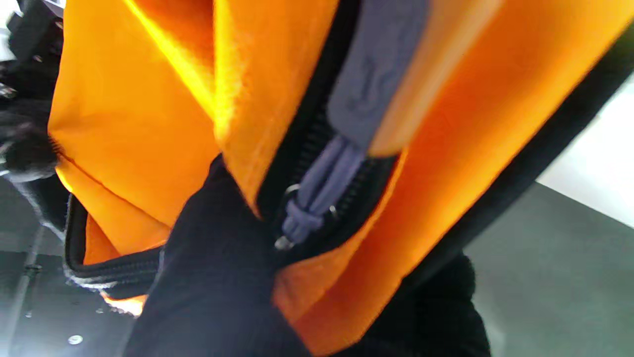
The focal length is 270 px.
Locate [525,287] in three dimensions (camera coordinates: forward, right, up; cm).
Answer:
(46.2, 37.0, -16.8)

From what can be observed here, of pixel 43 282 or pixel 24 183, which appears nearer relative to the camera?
pixel 24 183

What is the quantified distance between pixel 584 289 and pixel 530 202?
0.157 meters

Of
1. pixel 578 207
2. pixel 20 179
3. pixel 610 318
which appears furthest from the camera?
pixel 578 207

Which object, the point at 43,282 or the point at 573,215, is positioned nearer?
the point at 573,215

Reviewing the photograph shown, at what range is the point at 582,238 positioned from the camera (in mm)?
440

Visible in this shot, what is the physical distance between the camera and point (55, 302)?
251.5 cm

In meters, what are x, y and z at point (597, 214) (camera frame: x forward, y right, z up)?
(0.437, 0.470, -0.041)

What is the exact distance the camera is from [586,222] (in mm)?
442

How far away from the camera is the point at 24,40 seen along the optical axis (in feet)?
0.534

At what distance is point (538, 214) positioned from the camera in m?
0.482

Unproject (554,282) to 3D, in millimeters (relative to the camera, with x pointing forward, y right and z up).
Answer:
(444, 404, -155)

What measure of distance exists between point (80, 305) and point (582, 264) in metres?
3.640

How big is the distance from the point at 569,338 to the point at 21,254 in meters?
3.886

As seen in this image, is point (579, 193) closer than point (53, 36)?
No

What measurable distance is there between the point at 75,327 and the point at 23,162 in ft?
11.057

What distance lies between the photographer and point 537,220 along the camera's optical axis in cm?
48.1

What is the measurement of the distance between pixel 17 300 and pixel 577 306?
3660 millimetres

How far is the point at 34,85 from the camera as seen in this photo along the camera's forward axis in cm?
17.7

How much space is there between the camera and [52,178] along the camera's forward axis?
0.161 m

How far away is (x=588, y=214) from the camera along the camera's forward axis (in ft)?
1.451

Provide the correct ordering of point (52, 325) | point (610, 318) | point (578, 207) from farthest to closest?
point (52, 325) > point (578, 207) > point (610, 318)

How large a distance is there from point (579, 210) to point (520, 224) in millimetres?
86
